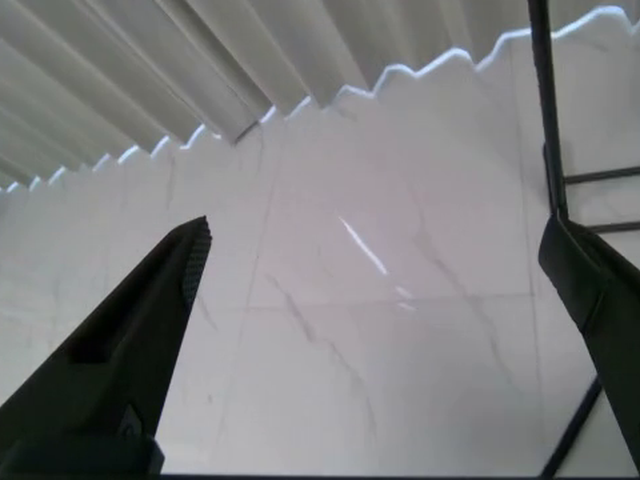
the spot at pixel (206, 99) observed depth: 160.0 cm
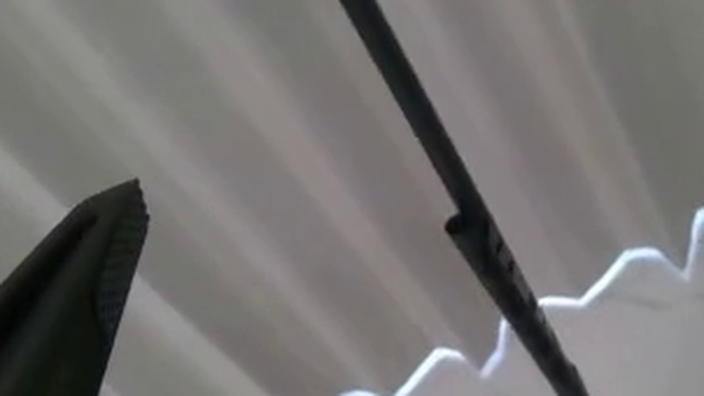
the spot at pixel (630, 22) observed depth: 118.0 cm
